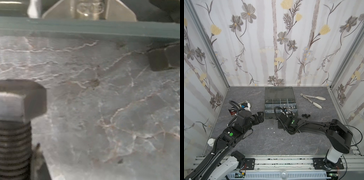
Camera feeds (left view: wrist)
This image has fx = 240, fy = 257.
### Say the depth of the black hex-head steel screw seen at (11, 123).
85 mm.

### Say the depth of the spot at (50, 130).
158 mm.

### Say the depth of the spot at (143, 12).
162 mm.

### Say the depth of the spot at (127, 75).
163 mm.

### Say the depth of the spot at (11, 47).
152 mm.

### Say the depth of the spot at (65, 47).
157 mm.

